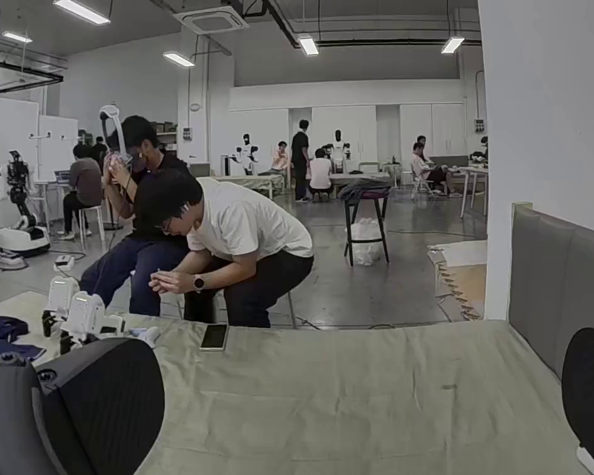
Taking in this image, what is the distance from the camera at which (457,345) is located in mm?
927

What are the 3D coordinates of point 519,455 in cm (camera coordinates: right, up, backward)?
(37.3, -43.0, -50.0)

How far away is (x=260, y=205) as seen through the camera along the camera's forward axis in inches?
56.12

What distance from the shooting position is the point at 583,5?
1.567ft

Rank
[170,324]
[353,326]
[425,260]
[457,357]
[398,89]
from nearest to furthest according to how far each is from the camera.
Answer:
[457,357] < [170,324] < [353,326] < [425,260] < [398,89]

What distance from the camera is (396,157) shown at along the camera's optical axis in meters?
8.07

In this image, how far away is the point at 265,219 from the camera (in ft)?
4.67

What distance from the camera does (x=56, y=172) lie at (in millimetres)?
4457

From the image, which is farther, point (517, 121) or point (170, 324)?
point (170, 324)

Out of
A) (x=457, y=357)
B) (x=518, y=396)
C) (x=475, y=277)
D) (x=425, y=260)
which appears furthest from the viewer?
(x=425, y=260)

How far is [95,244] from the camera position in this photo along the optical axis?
166.43 inches

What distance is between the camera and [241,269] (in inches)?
52.57

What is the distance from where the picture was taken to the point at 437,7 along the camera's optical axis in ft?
24.76

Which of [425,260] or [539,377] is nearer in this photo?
[539,377]

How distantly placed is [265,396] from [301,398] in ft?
0.28

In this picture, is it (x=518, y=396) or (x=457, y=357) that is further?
(x=457, y=357)

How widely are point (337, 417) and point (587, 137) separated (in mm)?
830

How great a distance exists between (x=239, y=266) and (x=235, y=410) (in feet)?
2.11

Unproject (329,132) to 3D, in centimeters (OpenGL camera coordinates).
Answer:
(74.1, 248.3, -819.3)

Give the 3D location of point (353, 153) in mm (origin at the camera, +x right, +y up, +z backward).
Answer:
(1330, 1970, -8194)

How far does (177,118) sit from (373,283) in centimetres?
792.5

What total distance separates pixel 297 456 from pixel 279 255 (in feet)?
3.04

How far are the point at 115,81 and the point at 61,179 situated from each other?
5.89 metres
